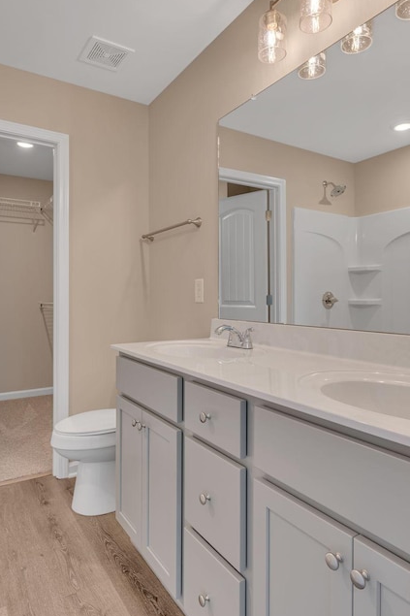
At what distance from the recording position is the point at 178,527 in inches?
53.5

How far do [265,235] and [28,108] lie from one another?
5.45 ft

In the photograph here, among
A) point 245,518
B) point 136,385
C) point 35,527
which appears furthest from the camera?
point 35,527

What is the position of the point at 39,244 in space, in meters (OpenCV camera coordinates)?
(-1.85, -0.70, 4.50)

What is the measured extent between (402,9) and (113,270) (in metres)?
2.01

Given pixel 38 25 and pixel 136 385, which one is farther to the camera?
pixel 38 25

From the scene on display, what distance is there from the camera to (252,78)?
1.88 m

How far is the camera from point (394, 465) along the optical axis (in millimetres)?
702

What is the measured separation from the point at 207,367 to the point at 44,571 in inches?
45.0

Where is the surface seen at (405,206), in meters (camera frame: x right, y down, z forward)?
(0.63, -0.32, 1.32)

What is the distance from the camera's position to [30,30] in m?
2.03

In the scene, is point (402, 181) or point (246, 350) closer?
point (402, 181)

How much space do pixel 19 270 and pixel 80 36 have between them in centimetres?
287

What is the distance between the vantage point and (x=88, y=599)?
1.49 meters

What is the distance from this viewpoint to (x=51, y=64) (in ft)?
7.58

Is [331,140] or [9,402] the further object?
[9,402]

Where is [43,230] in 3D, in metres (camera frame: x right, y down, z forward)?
(-1.82, -0.87, 4.53)

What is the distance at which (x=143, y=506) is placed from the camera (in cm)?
159

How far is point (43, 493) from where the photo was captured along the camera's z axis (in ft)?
7.53

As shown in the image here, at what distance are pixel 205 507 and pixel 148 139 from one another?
2.43 metres

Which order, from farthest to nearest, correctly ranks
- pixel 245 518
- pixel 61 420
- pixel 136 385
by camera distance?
pixel 61 420
pixel 136 385
pixel 245 518

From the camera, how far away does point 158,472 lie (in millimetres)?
1483

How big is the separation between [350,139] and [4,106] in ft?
6.40
